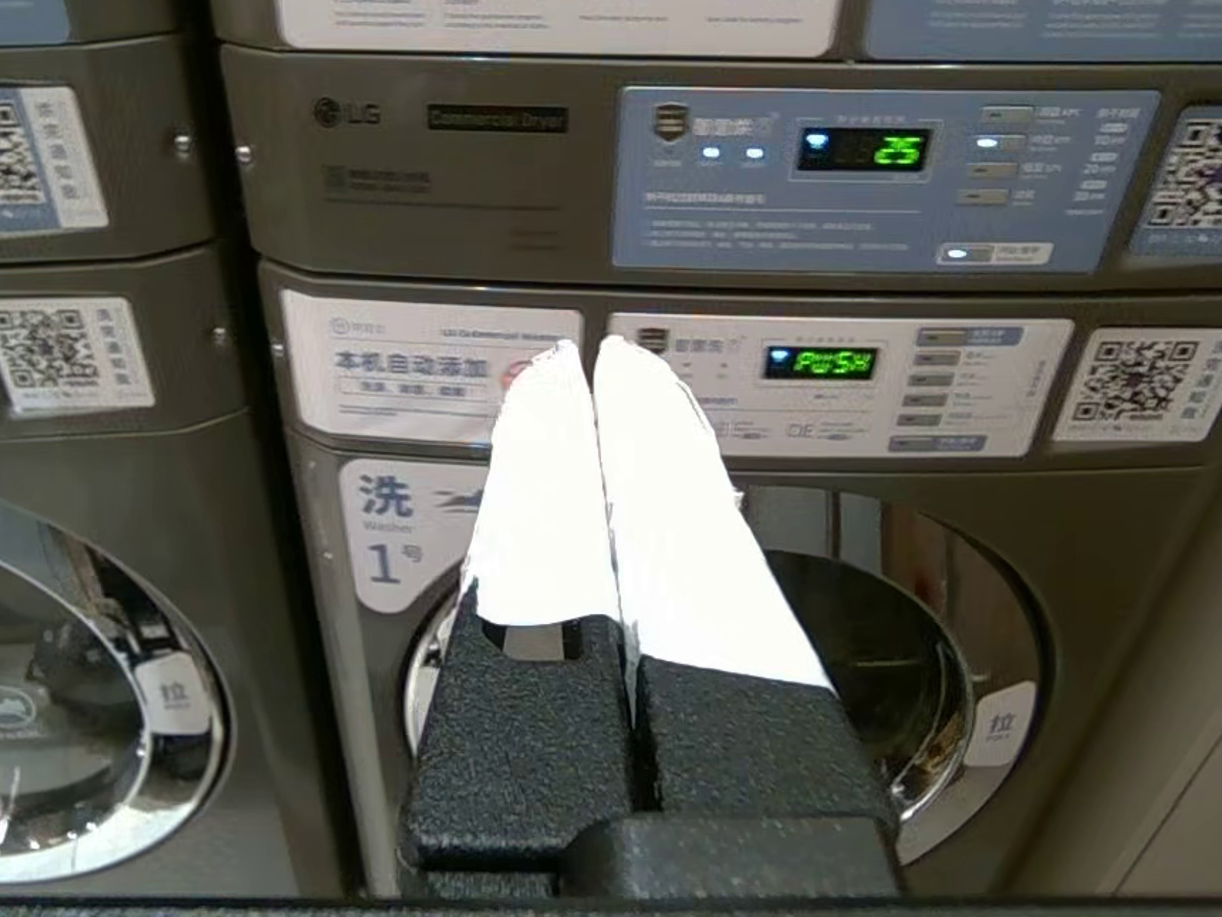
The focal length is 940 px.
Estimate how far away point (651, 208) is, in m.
0.527
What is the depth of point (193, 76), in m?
0.559
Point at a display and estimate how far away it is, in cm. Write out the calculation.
Position in the image: (834, 147)
Edge pixels: (800, 149), (927, 149)
Size in the image = 927 - 800 = 127 px
Actual size ≈ 6.8 cm
Distance = focal length * actual size / size in the image = 940 * 6.8 / 127 = 50.3 cm
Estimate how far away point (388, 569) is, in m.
0.708
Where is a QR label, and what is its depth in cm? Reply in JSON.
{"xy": [64, 339], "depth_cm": 62.1}
